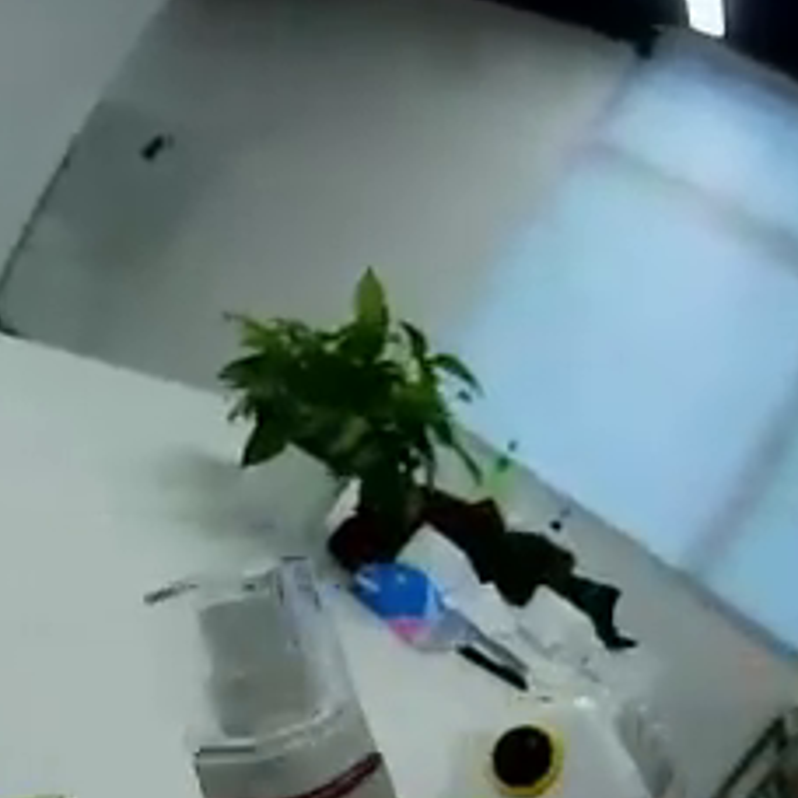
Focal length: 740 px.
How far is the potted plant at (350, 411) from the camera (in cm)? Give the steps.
True size ≈ 33.8 cm
Endpoints: (260, 318), (426, 489)
Size in pixels = √((426 − 260)² + (489 − 318)²) = 238 px
Depth = focal length × true size / size in pixels = 740 × 33.8 / 238 = 105.1 cm
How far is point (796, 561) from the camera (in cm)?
202.7
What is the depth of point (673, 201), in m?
2.193
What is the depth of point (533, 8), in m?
2.381
